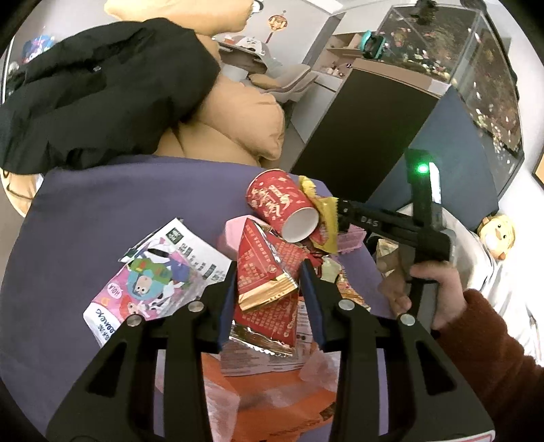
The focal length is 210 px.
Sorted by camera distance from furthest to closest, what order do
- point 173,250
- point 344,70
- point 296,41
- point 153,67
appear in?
point 296,41 → point 344,70 → point 153,67 → point 173,250

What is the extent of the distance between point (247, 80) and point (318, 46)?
2192 mm

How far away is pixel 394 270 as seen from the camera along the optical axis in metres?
0.208

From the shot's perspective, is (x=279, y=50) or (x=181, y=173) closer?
(x=181, y=173)

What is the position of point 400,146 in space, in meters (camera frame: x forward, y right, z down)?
(0.388, 0.296, -0.161)

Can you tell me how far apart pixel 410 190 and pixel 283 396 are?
534 millimetres

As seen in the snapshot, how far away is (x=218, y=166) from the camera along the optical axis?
13.26 inches

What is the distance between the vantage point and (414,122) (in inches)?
13.70

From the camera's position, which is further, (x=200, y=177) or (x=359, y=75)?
(x=359, y=75)

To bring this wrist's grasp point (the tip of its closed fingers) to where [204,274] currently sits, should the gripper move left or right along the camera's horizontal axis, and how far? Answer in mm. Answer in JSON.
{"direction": "left", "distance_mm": 56}

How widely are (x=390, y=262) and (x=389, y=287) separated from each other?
0.029 metres

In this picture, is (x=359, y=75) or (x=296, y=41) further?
(x=296, y=41)

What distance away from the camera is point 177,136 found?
0.446 meters

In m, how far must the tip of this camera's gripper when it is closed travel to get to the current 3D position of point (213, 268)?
0.068

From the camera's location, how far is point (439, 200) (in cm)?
15.3

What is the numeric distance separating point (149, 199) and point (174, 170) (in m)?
0.073

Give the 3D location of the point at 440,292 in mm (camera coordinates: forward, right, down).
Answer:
(149, 175, 77)

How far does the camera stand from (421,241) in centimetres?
15.5

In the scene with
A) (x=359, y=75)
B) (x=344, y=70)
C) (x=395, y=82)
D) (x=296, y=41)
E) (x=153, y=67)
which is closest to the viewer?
(x=153, y=67)

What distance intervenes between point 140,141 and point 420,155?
383 millimetres

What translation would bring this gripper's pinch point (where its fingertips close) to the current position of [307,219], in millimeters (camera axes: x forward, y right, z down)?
(101, 43, -32)

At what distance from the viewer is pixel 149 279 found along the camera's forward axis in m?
0.136

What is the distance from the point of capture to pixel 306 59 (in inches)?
119.77

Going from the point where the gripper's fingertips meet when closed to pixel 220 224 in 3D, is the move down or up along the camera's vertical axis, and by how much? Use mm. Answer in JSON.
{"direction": "up", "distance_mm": 26}

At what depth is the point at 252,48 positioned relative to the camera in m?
1.907

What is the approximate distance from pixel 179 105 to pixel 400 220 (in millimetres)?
436

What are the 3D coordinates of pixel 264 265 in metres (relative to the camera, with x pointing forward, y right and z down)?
(0.111, -0.003, 0.026)
